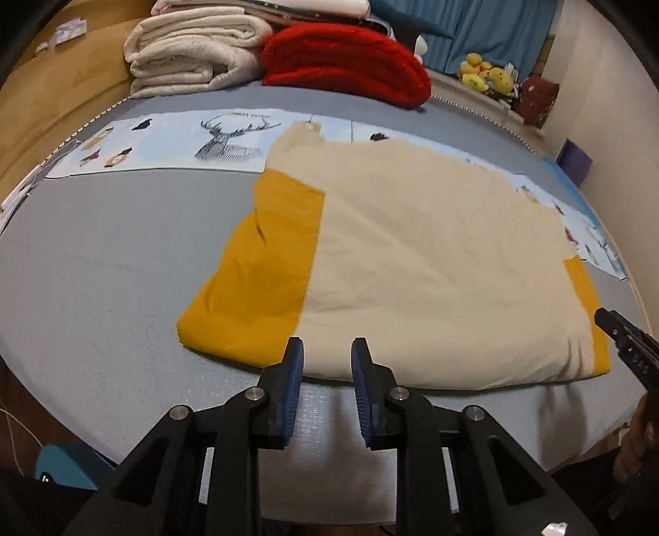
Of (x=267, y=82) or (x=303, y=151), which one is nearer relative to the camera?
(x=303, y=151)

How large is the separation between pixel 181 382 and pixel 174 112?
68.4 centimetres

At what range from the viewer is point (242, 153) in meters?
0.351

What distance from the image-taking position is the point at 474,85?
85.5cm

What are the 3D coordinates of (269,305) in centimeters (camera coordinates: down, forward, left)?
(2.0, 17.7, 4.3)

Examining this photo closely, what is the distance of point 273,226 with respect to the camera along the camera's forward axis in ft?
0.683

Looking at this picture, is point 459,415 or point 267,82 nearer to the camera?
point 459,415

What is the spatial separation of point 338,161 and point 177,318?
25.0cm

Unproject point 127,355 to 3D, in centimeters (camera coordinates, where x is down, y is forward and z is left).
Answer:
(6.7, 15.9, 17.4)

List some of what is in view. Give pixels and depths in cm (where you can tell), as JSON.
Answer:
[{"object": "large cream garment", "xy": [433, 256], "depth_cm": 22.4}, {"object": "grey bed", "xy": [103, 288]}, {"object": "red blanket", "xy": [346, 62], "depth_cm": 56.5}, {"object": "printed cloth strip", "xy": [173, 144], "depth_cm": 35.9}]

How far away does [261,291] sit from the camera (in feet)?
0.588

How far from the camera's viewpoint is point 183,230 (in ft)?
0.803

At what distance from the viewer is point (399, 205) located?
0.253 metres

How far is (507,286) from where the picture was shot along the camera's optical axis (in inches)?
8.49

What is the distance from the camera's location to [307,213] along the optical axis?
22.9cm

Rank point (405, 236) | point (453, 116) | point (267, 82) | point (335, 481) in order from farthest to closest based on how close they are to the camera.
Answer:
point (453, 116) > point (267, 82) > point (405, 236) > point (335, 481)

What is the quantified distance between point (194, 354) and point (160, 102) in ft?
2.808

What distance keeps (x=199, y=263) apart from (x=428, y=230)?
0.759 ft
